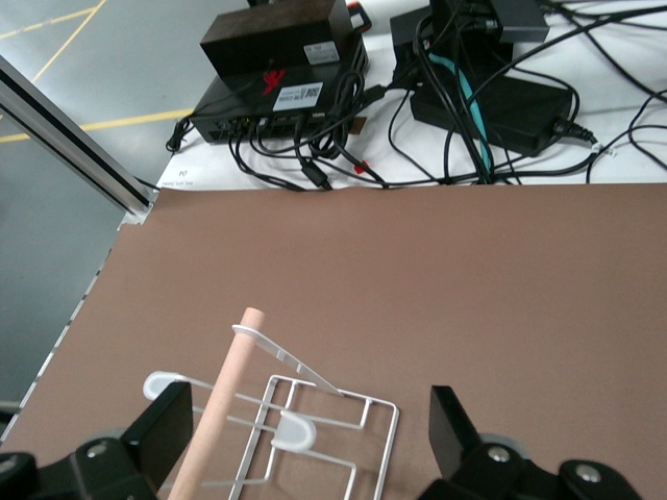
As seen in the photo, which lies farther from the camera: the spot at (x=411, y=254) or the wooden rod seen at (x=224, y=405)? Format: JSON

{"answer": "spot at (x=411, y=254)"}

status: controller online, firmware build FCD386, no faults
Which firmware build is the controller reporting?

The controller is reporting firmware build FCD386.

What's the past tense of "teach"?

The past tense of "teach" is "taught".

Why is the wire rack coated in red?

The wire rack isn't red, it's white.

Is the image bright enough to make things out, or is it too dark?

It's bright enough, and the main objects are easy to make out.

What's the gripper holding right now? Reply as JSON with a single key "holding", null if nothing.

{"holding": null}

